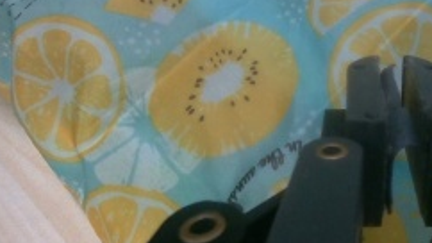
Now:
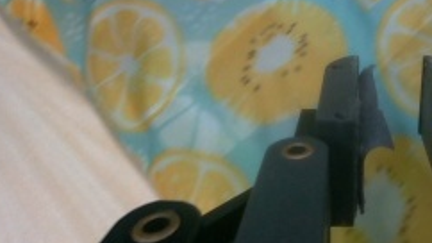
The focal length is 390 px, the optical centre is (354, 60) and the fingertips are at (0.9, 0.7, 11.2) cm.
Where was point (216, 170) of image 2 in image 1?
[156, 207]
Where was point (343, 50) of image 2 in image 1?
[295, 78]
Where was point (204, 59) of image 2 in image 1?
[147, 88]
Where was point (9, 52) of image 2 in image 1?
out of view
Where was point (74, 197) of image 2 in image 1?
[11, 228]
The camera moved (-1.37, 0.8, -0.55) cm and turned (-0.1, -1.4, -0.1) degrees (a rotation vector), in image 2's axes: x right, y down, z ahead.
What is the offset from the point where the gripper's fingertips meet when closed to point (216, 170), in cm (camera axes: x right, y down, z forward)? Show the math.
In image 1: (156, 207)
Lens distortion: small
With the camera's turn undone = (156, 207) rotated by (0.1, 1.4, 0.1) degrees = (168, 204)
Shift in x = 168 - 216 = -48 px
Pixels from centre = 168 - 354 = -186 px
Depth = (focal length · move right - pixels from centre · move ahead) / shift = (390 · (-1.37) - (-186) · (-0.55)) / (-48) = (-534.3 - 102.3) / (-48) = -636.6 / (-48) = 13.3 cm
Right of the camera = (x - centre x) · depth / focal length = (216 - 354) · 13.3 / 390 = -4.7 cm
Down from the camera = (y - centre y) · depth / focal length = (170 - 60) · 13.3 / 390 = 3.8 cm
From the fingertips = (right, down, depth) - fingertips = (-4.7, 3.8, 13.3) - (0.9, 0.7, 11.2) = (-5.6, 3.1, 2.1) cm
Between the fingers? no
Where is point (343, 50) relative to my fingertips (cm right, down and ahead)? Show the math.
In image 1: (295, 78)
Lens distortion: small
With the camera's turn undone = (295, 78) rotated by (0.1, 1.4, 0.1) degrees = (305, 77)
Shift in x = 305 - 343 = -38 px
Pixels from centre = 305 - 354 = -49 px
Depth = (focal length · move right - pixels from centre · move ahead) / shift = (390 · (-1.37) - (-49) · (-0.55)) / (-38) = (-534.3 - 26.95) / (-38) = -561.25 / (-38) = 14.8 cm
Right of the camera = (x - centre x) · depth / focal length = (343 - 354) · 14.8 / 390 = -0.4 cm
Down from the camera = (y - centre y) · depth / focal length = (50 - 60) · 14.8 / 390 = -0.4 cm
From the fingertips = (right, down, depth) - fingertips = (-0.4, -0.4, 14.8) - (0.9, 0.7, 11.2) = (-1.3, -1.1, 3.6) cm
Between the fingers? no
